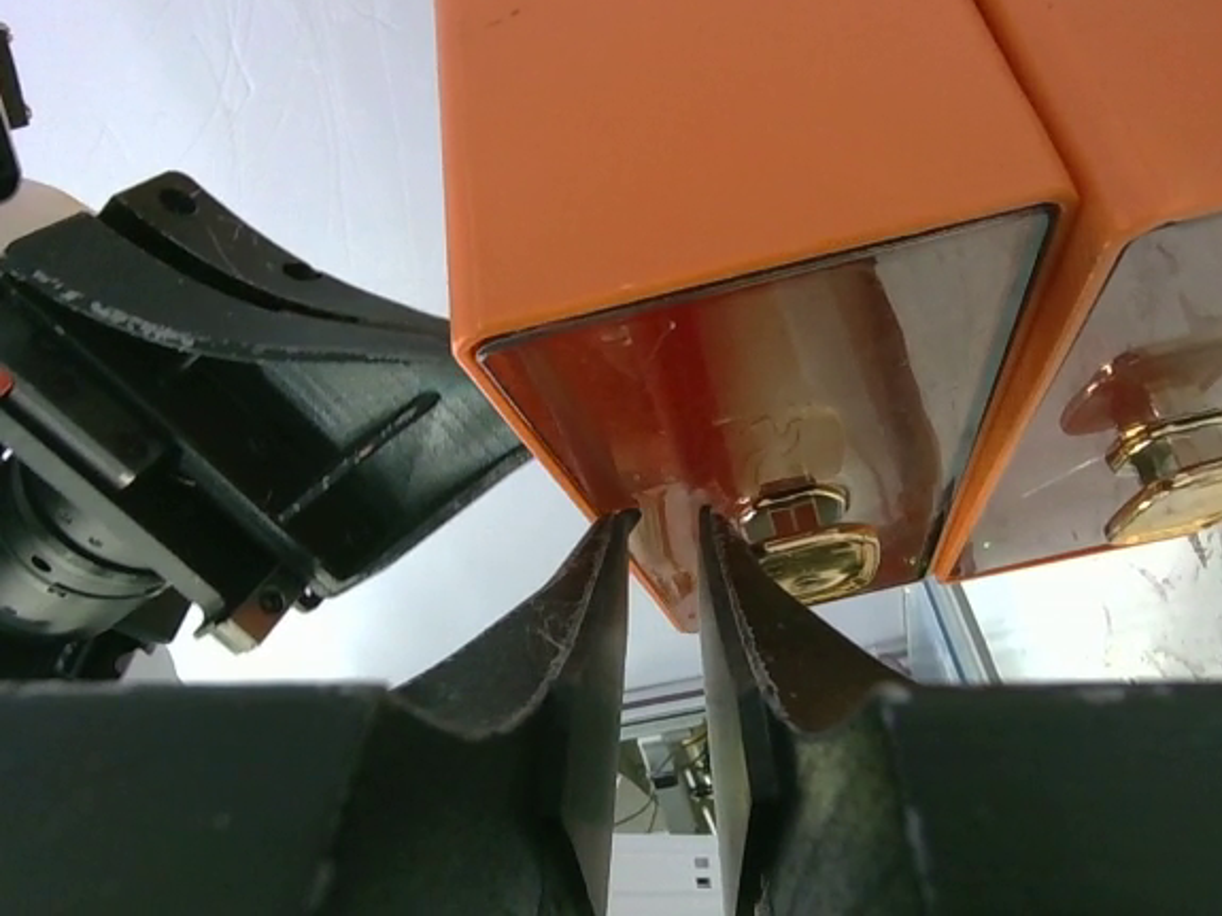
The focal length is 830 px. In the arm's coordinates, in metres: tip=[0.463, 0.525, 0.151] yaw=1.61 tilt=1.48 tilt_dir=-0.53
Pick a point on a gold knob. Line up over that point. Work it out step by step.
Gold knob: pixel (819, 555)
Going straight down, the gripper lands at: (886, 485)
Offset right in the picture ≈ 0.014 m, ignoring height (the point only appears left of the landing spot because of the viewpoint)
Offset up in the picture ≈ -0.006 m
Picture right, in the arm's axes = (cos(yaw), sin(yaw)) = (cos(1.61), sin(1.61)) = (-0.039, 0.999)
Picture up, in the arm's axes = (-sin(yaw), cos(yaw)) = (-0.999, -0.039)
Move = offset right × picture right + offset up × picture up = 0.014 × (-0.039, 0.999) + (-0.006) × (-0.999, -0.039) = (0.005, 0.014) m
Target = tip + move = (0.463, 0.525) + (0.005, 0.014) = (0.468, 0.539) m
Length of the move = √(0.005² + 0.014²) = 0.015 m
Lined up before moving (within 0.02 m)? 0.015 < 0.02, so yes
